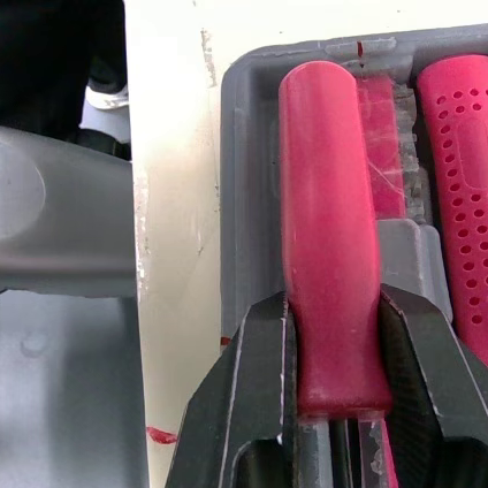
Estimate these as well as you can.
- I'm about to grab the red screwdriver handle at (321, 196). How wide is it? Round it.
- I'd put it at 2 centimetres.
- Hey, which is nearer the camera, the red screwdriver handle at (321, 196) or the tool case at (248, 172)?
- The red screwdriver handle is the nearer one.
